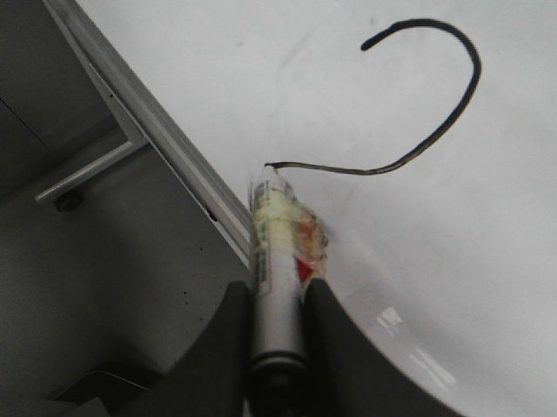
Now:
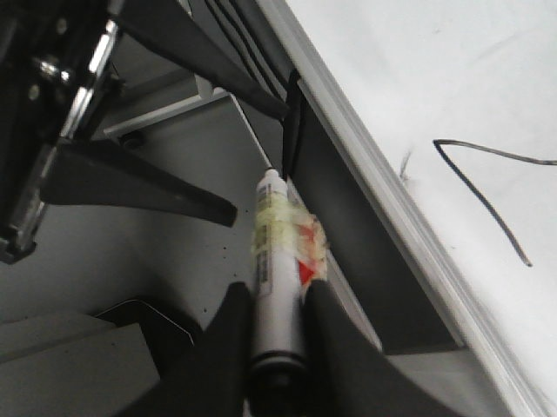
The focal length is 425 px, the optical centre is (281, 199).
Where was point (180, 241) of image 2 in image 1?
[136, 295]
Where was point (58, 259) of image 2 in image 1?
[9, 341]
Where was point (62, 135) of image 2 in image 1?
out of view
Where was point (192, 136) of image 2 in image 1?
[132, 184]
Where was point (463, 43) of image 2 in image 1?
[266, 53]
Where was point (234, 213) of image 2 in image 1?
moved
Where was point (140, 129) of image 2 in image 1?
[76, 186]
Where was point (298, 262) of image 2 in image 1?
moved
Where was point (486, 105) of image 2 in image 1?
[302, 118]
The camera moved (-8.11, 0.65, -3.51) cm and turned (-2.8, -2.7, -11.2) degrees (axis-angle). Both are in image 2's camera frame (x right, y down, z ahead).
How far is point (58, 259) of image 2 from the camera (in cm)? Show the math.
In image 1: (9, 341)
Lens distortion: small
Without the rotation = (9, 341) rotated by (2.8, 2.7, 11.2) degrees = (20, 264)
Shift in x = 20 − 58 = -38 px
Pixels from centre = 20 − 281 = -261 px
Depth = (focal length × move right − pixels from centre × move ahead) ÷ shift = (425 × (-8.11) − (-261) × (-3.51)) ÷ (-38) = (-3446.75 − 916.11) ÷ (-38) = -4362.86 ÷ (-38) = 114.8 cm
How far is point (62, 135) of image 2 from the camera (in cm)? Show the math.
In image 1: out of view, so can't triangulate
Depth by eye ≈ 15.7 cm
